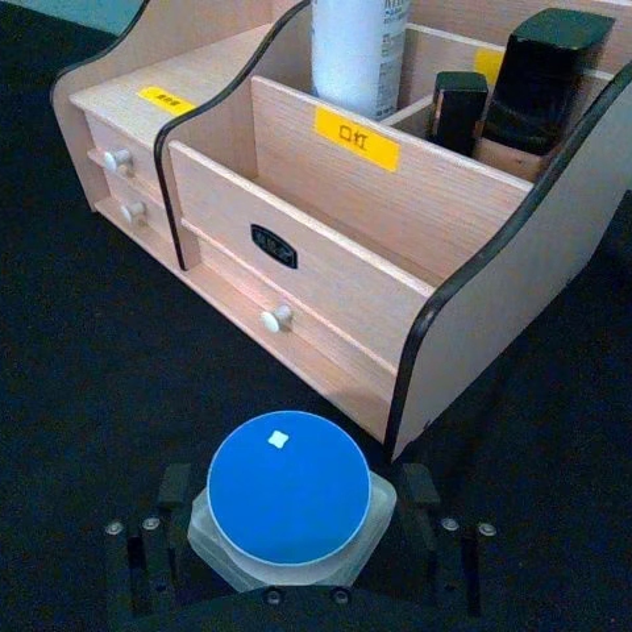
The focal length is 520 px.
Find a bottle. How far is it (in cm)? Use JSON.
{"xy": [358, 33], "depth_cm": 22.7}
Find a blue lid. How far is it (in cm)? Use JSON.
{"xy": [289, 477], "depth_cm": 16.9}
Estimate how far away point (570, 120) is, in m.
0.202
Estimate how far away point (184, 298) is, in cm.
31.2
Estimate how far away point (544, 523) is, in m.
0.207
